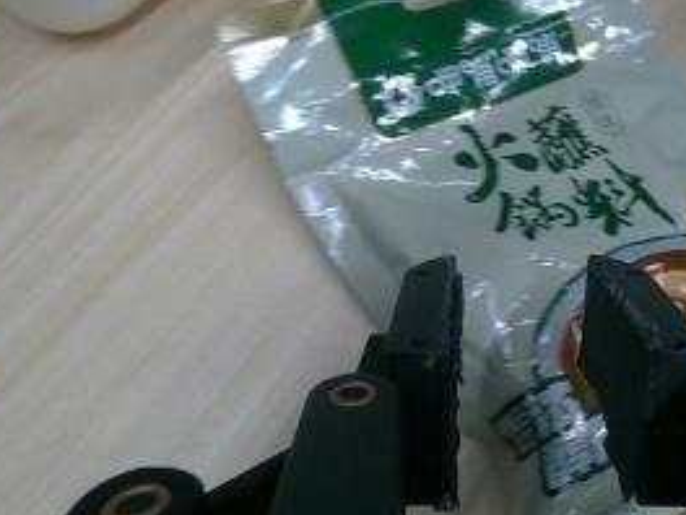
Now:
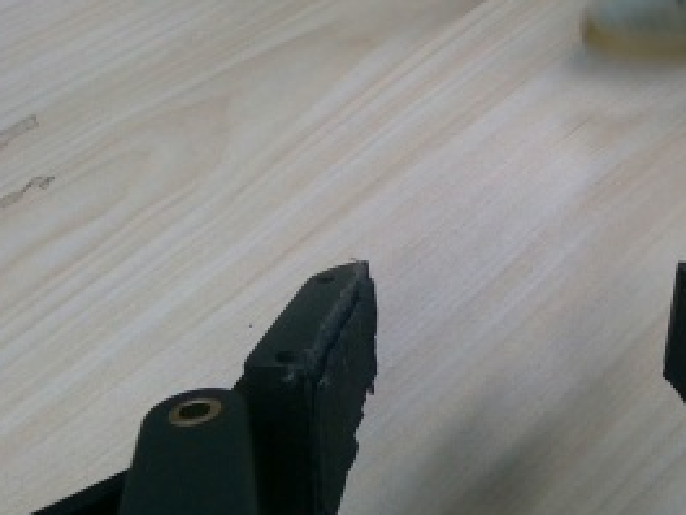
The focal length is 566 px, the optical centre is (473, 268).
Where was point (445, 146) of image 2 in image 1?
[162, 242]
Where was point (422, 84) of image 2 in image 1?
[132, 172]
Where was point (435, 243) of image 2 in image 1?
[156, 360]
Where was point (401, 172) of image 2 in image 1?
[113, 283]
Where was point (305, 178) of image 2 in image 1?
[0, 312]
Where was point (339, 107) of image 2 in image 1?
[36, 218]
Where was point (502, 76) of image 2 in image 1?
[222, 146]
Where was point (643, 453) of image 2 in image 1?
out of view
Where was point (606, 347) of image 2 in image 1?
hidden
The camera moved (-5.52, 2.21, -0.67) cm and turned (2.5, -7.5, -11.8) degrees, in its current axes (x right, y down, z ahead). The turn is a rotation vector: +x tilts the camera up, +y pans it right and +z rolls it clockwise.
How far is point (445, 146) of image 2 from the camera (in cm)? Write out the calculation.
Match in image 1: (162, 242)
Lens distortion: small
With the camera's turn undone = (162, 242) rotated by (-2.5, 7.5, 11.8) degrees = (261, 216)
Disparity in x = 261 - 445 = -184 px
Pixels from centre = 261 - 473 = -212 px
Depth = (focal length × move right - pixels from centre × move ahead) / disparity = (566 × (-5.52) - (-212) × (-0.67)) / (-184) = (-3124.32 - 142.04) / (-184) = -3266.36 / (-184) = 17.8 cm
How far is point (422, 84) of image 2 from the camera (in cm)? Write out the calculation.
Match in image 1: (132, 172)
Lens distortion: small
With the camera's turn undone = (132, 172) rotated by (-2.5, 7.5, 11.8) degrees = (250, 147)
Disparity in x = 250 - 422 = -172 px
Pixels from centre = 250 - 473 = -223 px
Depth = (focal length × move right - pixels from centre × move ahead) / disparity = (566 × (-5.52) - (-223) × (-0.67)) / (-172) = (-3124.32 - 149.41) / (-172) = -3273.73 / (-172) = 19.0 cm
